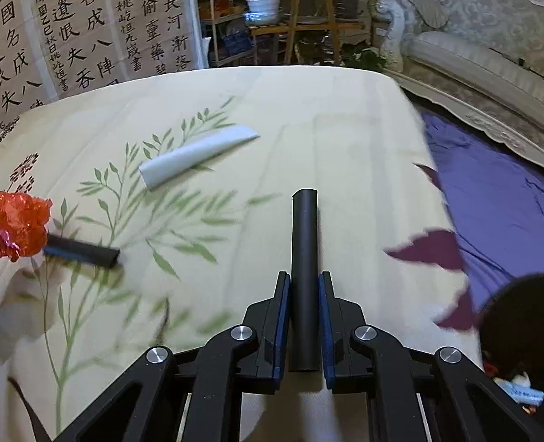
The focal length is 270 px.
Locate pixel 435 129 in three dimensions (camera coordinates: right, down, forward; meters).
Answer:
(0.863, -0.491, 1.214)

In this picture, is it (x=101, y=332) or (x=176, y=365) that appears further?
(x=101, y=332)

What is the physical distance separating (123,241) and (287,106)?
180 millimetres

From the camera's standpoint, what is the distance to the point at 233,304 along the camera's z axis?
0.416 ft

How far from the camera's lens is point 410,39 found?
44.07 inches

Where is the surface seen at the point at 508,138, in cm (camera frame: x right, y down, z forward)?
(122.7, -43.3, 98.9)

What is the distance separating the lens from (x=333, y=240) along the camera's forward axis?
143 millimetres

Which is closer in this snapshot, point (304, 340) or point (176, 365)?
point (176, 365)

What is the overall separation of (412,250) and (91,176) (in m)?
0.255

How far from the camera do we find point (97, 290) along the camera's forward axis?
0.136m

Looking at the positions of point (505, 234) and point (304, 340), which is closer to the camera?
point (304, 340)

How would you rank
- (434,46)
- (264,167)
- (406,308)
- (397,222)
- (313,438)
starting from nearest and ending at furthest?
(313,438)
(406,308)
(397,222)
(264,167)
(434,46)

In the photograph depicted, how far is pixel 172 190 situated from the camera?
18.1cm

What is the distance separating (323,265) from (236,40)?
1.527 metres

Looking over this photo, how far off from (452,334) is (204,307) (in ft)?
0.397

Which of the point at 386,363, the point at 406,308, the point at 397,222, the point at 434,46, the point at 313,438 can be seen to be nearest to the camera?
the point at 386,363

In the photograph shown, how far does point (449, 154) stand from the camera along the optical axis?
108.2cm

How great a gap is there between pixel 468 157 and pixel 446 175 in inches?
9.55

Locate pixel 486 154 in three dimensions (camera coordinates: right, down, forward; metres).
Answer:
(1.092, -0.341, 1.066)

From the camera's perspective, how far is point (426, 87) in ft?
4.035

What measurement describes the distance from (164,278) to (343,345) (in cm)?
10.2

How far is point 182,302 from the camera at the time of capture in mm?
130

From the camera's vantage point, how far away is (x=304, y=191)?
0.152 m
